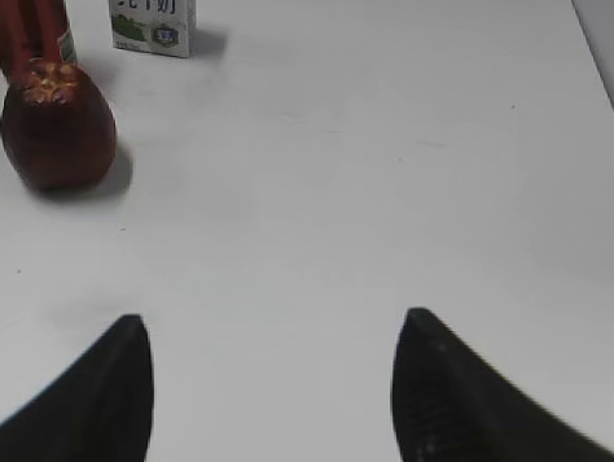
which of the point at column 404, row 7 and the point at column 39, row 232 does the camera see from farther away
the point at column 404, row 7
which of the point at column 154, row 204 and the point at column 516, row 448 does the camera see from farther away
the point at column 154, row 204
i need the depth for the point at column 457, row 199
roughly 40.3 cm
